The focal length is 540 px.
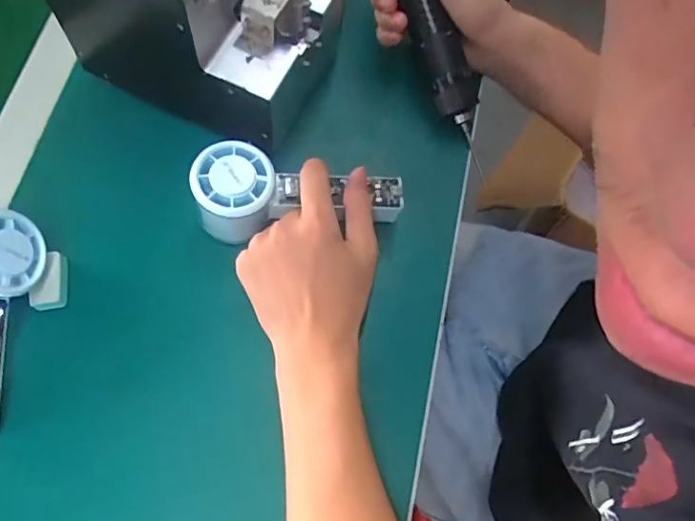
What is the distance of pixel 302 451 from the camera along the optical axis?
33.5 cm

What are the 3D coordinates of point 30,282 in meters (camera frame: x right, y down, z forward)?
(-0.219, 0.015, 0.358)

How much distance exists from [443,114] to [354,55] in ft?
0.391

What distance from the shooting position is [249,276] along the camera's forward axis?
0.360 meters

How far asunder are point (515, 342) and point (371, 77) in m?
0.310

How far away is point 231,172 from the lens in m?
0.370

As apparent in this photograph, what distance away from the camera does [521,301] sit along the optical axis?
2.016 ft

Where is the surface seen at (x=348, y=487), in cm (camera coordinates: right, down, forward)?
(0.0, 13.3, 31.9)

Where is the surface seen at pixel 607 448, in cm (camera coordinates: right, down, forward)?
(13.8, 10.0, 30.3)

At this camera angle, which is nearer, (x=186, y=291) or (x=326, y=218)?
(x=326, y=218)

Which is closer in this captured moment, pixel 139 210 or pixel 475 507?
pixel 139 210

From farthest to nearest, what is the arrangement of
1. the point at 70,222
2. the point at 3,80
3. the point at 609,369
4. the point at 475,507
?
the point at 3,80, the point at 475,507, the point at 70,222, the point at 609,369

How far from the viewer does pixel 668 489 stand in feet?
0.774

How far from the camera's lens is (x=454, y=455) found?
1.694 ft

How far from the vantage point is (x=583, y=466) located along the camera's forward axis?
12.28 inches

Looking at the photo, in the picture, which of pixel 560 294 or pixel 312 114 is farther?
pixel 560 294

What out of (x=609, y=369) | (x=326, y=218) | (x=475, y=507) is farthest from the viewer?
(x=475, y=507)

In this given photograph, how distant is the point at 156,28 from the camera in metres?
0.331

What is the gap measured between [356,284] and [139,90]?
0.229 metres

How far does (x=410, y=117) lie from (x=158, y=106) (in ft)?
0.765

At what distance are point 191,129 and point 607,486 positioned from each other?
36.7cm

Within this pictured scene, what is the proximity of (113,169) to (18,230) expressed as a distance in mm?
120

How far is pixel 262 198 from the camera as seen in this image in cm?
37.4
